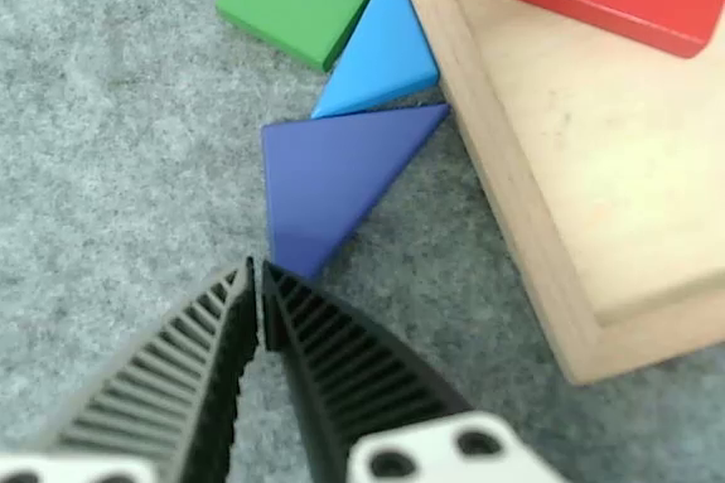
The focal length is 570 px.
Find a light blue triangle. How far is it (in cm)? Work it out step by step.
Location: (387, 63)
Edges: (350, 39), (436, 83)
Size in the image = sqrt((436 - 350)**2 + (83 - 39)**2) = 97 px
True size ~ 2.4 cm
Distance from the camera = focal length * true size / size in the image = 570 * 2.4 / 97 = 14.1 cm
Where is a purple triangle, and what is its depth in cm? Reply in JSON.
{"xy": [330, 168], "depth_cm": 13.9}
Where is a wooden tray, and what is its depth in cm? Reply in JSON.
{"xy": [591, 128], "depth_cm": 13.9}
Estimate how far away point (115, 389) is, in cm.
8.7
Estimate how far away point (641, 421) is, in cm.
12.7
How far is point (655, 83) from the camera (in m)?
0.140
